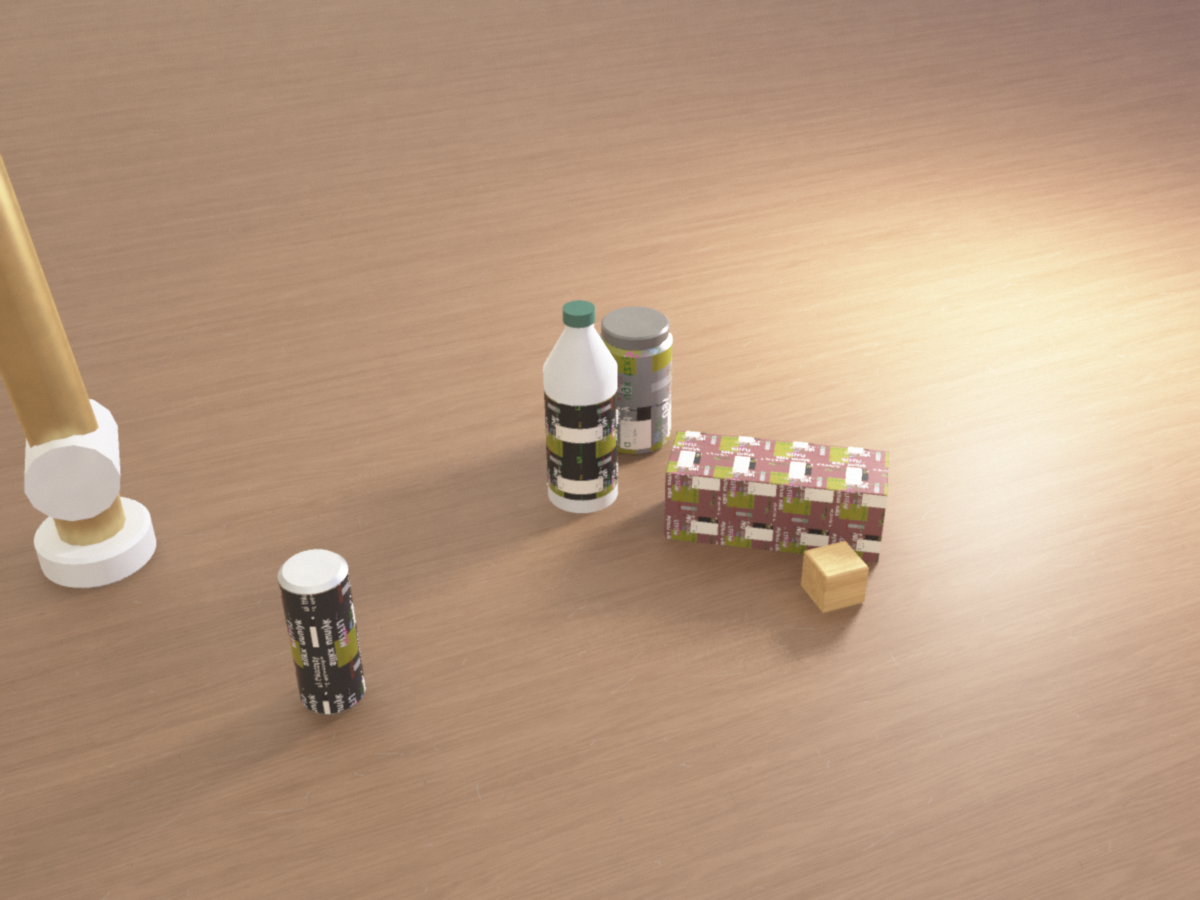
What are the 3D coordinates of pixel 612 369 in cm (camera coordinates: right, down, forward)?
(1.2, -7.5, 122.8)

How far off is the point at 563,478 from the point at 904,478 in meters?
0.347

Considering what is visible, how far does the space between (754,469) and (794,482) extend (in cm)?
4.0

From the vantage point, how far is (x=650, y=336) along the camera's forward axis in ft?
4.255

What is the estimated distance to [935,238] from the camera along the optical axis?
1.803m

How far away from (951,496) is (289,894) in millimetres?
732

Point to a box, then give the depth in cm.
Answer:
(775, 494), 120.2 cm

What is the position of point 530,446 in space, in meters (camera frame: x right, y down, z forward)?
(-0.073, -0.004, 1.389)

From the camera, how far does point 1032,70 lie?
2.386 metres

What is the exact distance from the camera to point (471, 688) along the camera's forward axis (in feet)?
3.582

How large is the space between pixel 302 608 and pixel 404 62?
5.549 feet

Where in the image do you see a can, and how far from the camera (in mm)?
[322, 631], 1015 mm

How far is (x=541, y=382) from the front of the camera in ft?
4.913

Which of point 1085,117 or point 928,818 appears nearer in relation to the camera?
point 928,818

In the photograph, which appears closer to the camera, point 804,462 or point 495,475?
point 804,462

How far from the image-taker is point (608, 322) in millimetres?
1320

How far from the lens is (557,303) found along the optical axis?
1.656 metres

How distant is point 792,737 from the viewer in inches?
41.05

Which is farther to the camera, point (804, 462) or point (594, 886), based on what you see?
point (804, 462)
